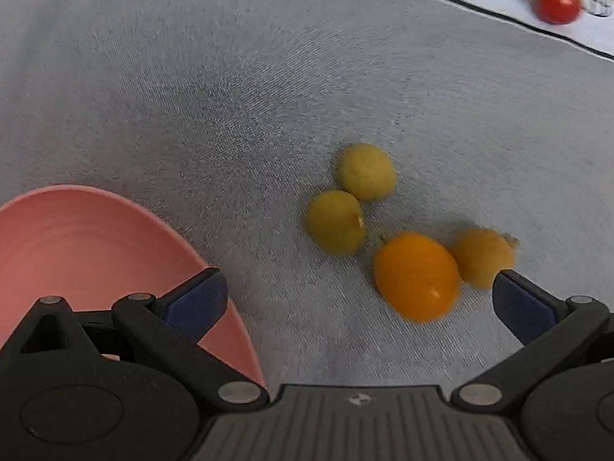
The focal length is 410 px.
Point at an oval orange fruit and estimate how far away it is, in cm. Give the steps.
Position in the image: (415, 271)
Edges: (385, 243), (450, 309)
Apparent span = √((450 - 385)² + (309 - 243)²) = 93 px
Physical span ≈ 4.1 cm
Depth = focal length · physical span / apparent span = 410 · 4.1 / 93 = 18.1 cm
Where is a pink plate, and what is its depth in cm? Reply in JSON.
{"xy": [90, 247], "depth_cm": 16.9}
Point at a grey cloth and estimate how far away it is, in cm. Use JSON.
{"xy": [203, 87], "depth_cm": 20.8}
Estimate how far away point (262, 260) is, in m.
0.190
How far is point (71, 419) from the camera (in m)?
0.043
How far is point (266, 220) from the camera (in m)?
0.195
